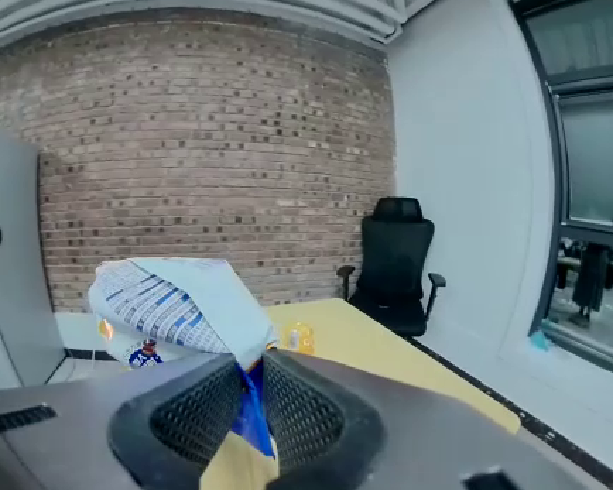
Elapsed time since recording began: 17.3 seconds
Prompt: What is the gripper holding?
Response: A white and blue printed packet

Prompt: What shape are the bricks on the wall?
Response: Rectangular

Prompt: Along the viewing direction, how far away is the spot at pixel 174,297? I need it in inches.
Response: About 3.9 inches

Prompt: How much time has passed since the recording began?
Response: 17.3 seconds have passed since the recording began.

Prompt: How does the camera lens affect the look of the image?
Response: Wide-angle, with curved distortion

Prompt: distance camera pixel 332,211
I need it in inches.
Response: About 61.9 inches

